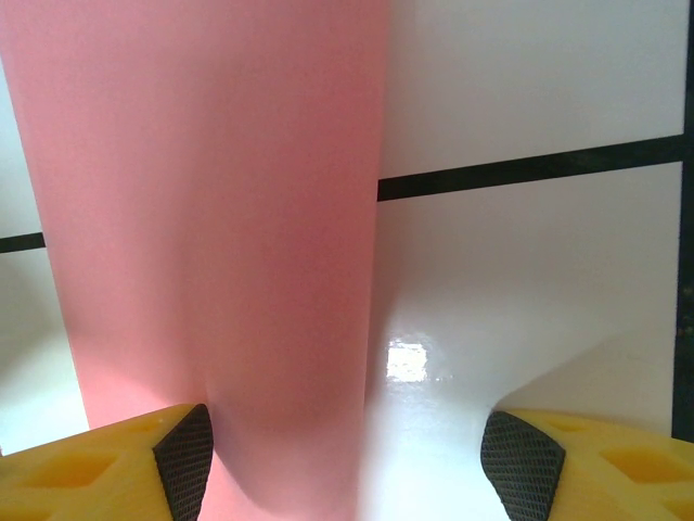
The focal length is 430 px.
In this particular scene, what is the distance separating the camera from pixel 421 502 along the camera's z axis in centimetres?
10.0

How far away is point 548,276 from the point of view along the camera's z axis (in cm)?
7.4

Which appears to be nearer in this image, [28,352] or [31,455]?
[31,455]

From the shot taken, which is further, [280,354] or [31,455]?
[280,354]

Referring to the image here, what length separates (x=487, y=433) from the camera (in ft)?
0.295

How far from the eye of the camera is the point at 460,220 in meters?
0.075

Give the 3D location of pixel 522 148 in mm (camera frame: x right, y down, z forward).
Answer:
(28, -19, 69)

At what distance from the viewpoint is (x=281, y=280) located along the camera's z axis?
0.282ft

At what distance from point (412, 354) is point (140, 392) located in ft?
0.242

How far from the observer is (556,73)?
0.064 meters

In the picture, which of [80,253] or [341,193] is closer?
[341,193]

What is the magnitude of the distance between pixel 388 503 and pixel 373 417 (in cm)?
2.5

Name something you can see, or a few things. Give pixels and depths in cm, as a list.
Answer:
- paper (217, 217): 8.6 cm

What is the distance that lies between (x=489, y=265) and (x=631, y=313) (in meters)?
0.025

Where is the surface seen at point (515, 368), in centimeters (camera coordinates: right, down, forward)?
(3.2, 2.0, 8.2)

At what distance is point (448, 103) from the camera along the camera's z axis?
70 millimetres

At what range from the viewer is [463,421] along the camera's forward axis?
0.292ft

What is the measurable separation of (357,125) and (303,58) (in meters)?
0.014
